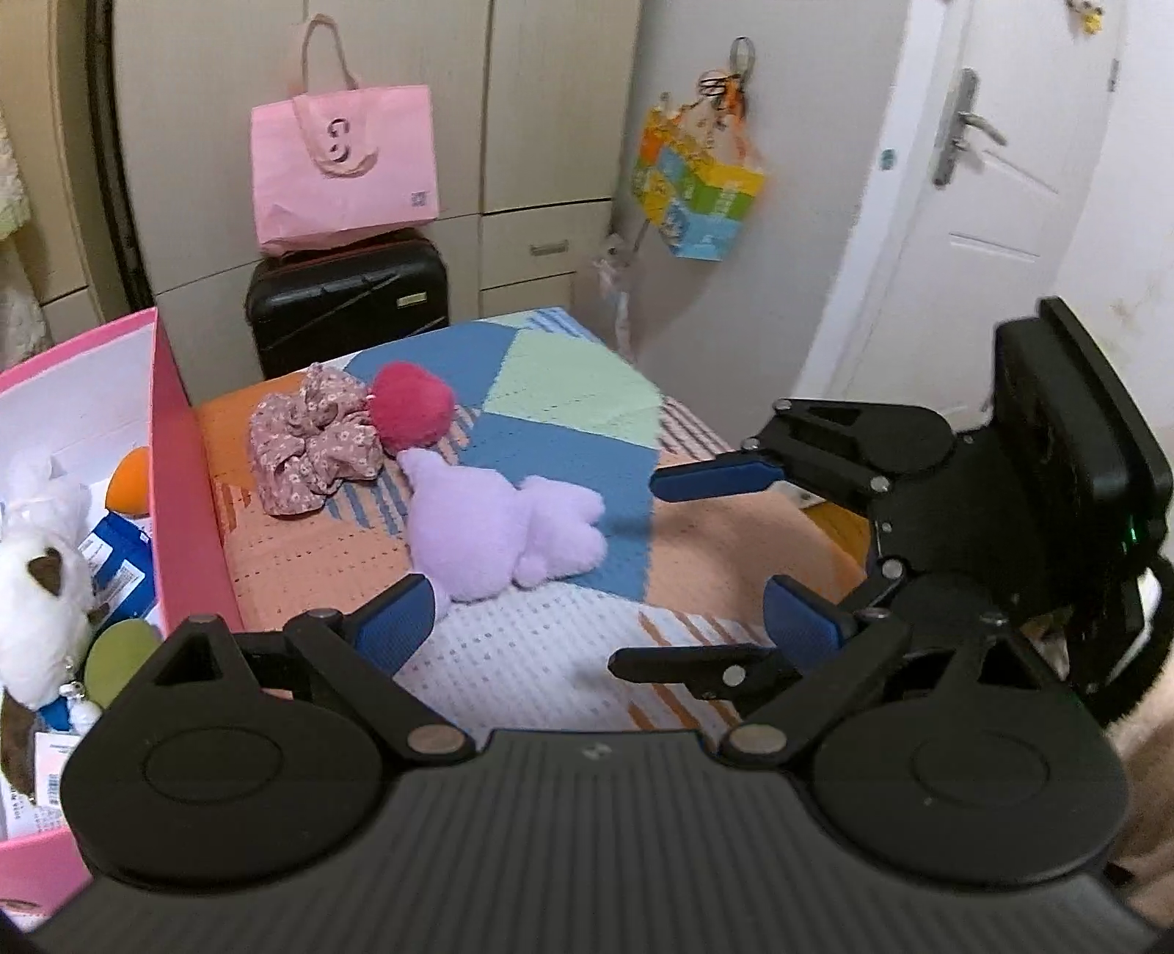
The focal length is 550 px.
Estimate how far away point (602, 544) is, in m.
0.272
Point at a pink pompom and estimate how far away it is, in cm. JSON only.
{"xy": [409, 405], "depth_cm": 31.3}
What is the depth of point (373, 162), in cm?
74.9
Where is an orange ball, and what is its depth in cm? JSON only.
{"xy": [128, 492], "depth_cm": 23.6}
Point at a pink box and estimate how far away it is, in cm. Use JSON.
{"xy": [132, 398], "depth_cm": 25.3}
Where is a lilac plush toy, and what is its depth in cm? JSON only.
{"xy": [483, 534], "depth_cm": 24.5}
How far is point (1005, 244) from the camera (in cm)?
85.3
